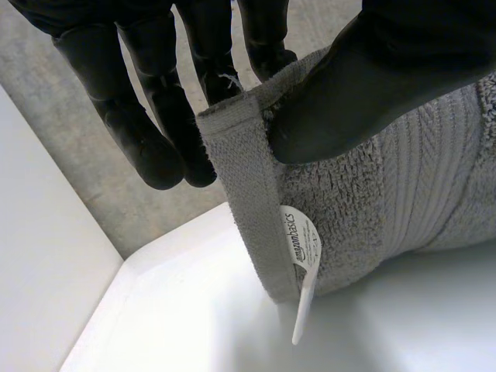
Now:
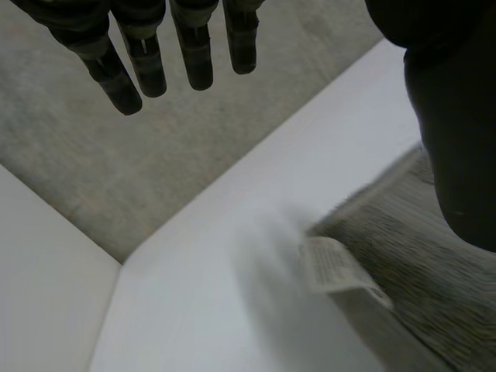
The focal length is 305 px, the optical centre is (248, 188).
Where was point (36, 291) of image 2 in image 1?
[43, 264]
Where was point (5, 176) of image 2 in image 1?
[42, 152]
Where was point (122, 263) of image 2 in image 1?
[124, 259]
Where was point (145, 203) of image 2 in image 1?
[160, 206]
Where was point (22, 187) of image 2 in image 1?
[53, 165]
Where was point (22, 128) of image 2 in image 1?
[68, 113]
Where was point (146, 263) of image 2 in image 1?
[149, 262]
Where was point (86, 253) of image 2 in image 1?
[94, 240]
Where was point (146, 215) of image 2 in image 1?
[158, 218]
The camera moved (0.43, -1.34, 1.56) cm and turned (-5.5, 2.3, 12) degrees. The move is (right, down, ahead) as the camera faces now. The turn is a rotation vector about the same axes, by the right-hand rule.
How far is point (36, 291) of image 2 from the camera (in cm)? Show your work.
In image 1: (43, 264)
Lens distortion: small
With the camera's turn undone = (43, 264) rotated by (5.5, -2.3, -12) degrees = (48, 277)
Shift in y = 277 − 291 = -14 px
Pixels from centre = 277 − 188 = 89 px
Depth = (focal length × move down − pixels from centre × move ahead) ÷ shift = (305 × (-1.34) − 89 × 1.56) ÷ (-14) = (-408.7 − 138.84) ÷ (-14) = -547.54 ÷ (-14) = 39.1 cm
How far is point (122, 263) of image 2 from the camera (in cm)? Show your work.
In image 1: (124, 259)
Lens distortion: small
With the camera's turn undone = (124, 259) rotated by (5.5, -2.3, -12) degrees = (127, 255)
Shift in y = 255 − 263 = -8 px, too small to triangulate
Depth ≈ 61.3 cm
